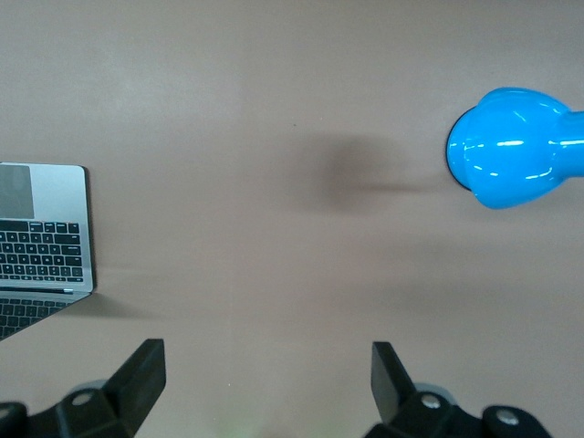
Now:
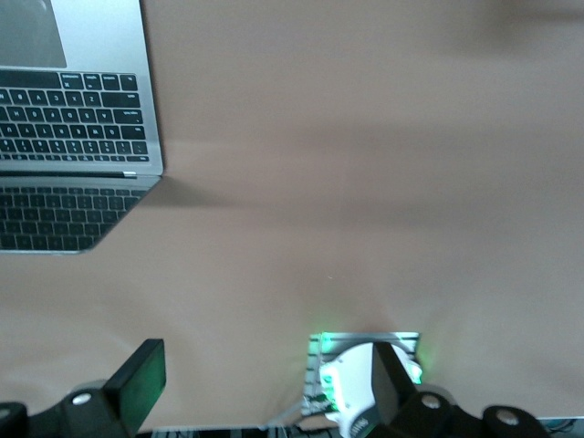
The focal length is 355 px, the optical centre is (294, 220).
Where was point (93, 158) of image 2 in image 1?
[43, 278]
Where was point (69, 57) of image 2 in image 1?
[37, 212]
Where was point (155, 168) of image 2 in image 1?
[87, 287]
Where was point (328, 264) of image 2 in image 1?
[227, 371]
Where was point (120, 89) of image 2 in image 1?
[67, 232]
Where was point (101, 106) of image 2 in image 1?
[53, 243]
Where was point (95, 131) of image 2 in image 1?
[47, 260]
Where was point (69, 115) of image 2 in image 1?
[31, 248]
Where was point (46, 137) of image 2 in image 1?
[12, 263]
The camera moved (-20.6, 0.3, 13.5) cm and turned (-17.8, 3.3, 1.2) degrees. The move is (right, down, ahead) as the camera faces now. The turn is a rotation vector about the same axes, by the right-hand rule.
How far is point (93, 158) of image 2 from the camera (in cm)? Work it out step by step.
In image 1: (43, 278)
Lens distortion: small
Without the rotation = (43, 278) rotated by (17.8, -3.3, -1.2) degrees = (12, 173)
Parallax in x = 12 − 93 = -81 px
Pixels from centre = 12 − 294 = -282 px
Depth = (focal length × move right − pixels from centre × move ahead) / parallax = (355 × (-20.6) − (-282) × 13.5) / (-81) = (-7313 − (-3807)) / (-81) = -3506 / (-81) = 43.3 cm
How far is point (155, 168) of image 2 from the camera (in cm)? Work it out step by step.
In image 1: (87, 287)
Lens distortion: small
Without the rotation = (87, 287) rotated by (17.8, -3.3, -1.2) degrees = (62, 181)
Parallax in x = 62 − 155 = -93 px
Pixels from centre = 62 − 294 = -232 px
Depth = (focal length × move right − pixels from centre × move ahead) / parallax = (355 × (-20.6) − (-232) × 13.5) / (-93) = (-7313 − (-3132)) / (-93) = -4181 / (-93) = 45.0 cm
